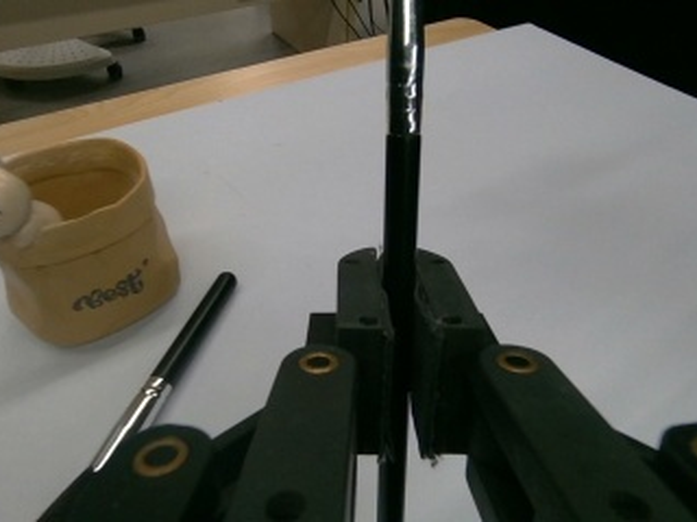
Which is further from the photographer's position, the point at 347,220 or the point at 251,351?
the point at 347,220

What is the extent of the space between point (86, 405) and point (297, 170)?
0.688 ft

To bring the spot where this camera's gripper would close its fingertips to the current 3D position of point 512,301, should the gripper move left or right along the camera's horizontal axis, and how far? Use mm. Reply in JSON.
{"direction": "right", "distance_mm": 86}

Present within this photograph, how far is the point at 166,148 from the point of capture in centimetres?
36.8

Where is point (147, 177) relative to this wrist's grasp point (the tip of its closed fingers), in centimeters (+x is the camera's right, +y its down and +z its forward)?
(-10.4, -4.7, 10.9)

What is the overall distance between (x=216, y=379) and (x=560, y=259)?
0.217 meters

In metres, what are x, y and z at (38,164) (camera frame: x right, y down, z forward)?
(-0.154, -0.048, 0.232)

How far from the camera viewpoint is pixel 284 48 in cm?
195.4

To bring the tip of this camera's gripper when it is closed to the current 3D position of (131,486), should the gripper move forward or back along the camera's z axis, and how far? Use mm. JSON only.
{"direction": "back", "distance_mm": 59}

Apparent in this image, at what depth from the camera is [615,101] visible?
44.6cm

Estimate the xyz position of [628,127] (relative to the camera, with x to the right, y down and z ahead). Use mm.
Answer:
(244, -117, 413)

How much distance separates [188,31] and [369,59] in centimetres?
186.3

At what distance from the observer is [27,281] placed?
0.676 ft

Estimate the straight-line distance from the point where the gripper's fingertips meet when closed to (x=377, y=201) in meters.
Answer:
0.224

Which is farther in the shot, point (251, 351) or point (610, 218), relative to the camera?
point (610, 218)

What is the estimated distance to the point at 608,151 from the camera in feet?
1.264

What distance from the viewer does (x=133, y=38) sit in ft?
6.441

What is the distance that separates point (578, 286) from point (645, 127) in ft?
0.731

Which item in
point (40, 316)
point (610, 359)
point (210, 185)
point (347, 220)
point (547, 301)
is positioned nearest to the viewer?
point (40, 316)

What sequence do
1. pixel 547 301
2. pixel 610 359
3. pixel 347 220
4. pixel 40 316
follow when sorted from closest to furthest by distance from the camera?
pixel 40 316 < pixel 610 359 < pixel 547 301 < pixel 347 220

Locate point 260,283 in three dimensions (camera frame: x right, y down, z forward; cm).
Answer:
(-5.2, 1.3, 27.6)

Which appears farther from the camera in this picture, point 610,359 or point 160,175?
point 160,175

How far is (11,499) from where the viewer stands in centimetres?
19.2

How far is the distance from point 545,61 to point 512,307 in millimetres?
351

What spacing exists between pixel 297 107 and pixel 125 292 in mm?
250

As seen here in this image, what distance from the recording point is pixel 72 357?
0.238 m

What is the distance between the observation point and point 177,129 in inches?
15.28
